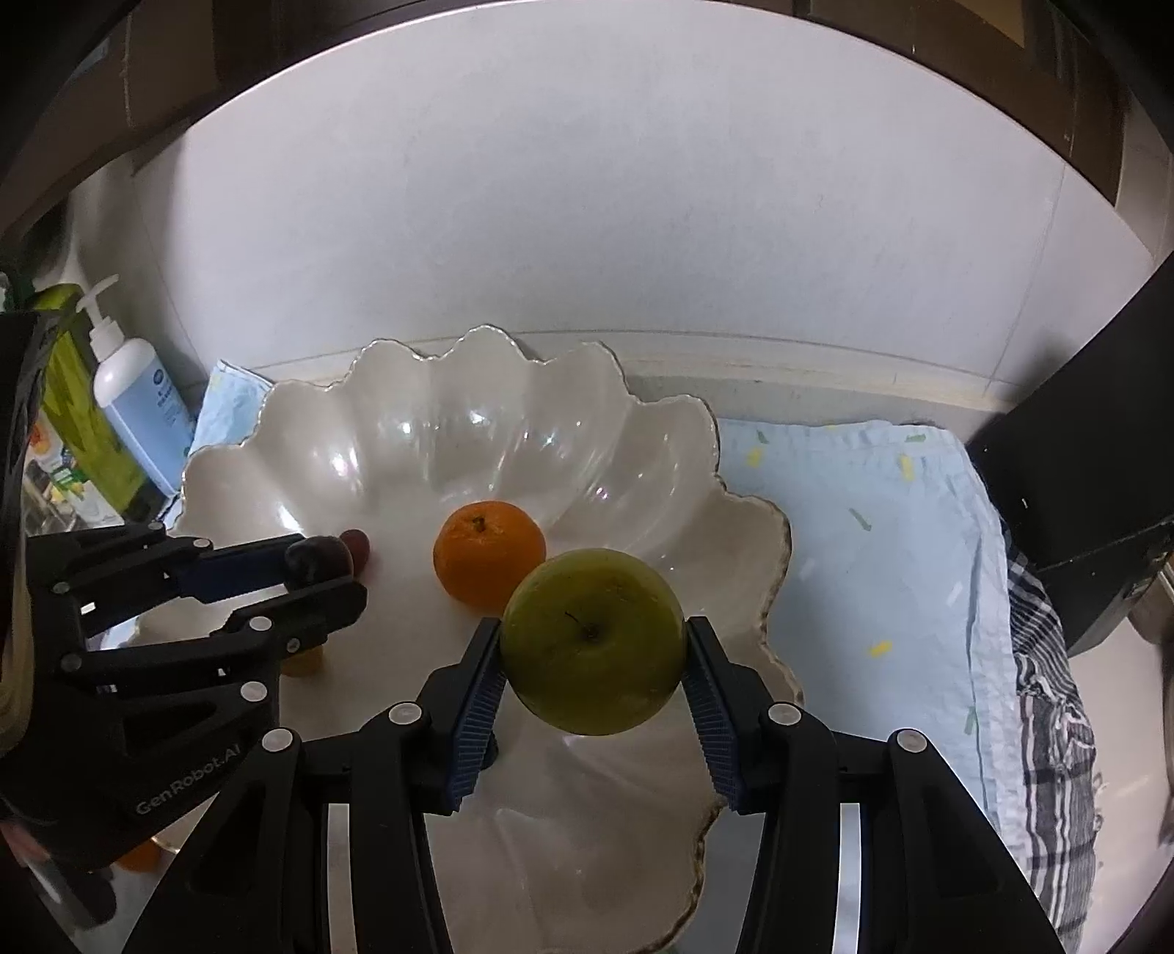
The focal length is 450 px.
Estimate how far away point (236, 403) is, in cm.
23.4
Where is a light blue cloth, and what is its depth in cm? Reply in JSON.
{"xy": [866, 529], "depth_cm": 20.6}
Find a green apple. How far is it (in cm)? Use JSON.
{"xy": [595, 650], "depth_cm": 9.5}
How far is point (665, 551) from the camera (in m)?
0.173
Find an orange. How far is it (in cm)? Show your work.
Location: (489, 555)
Opposite edges: (450, 596), (520, 508)
Span in pixels = √((520 − 450)² + (596 − 508)²) = 112 px
Actual span ≈ 4.6 cm
Depth = focal length × actual span ÷ span in pixels = 450 × 4.6 ÷ 112 = 18.5 cm
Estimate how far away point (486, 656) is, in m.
0.099
